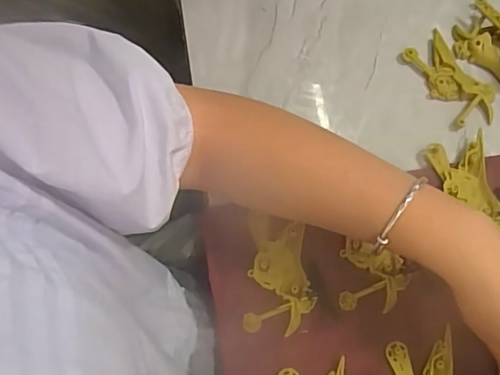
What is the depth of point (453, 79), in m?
0.445
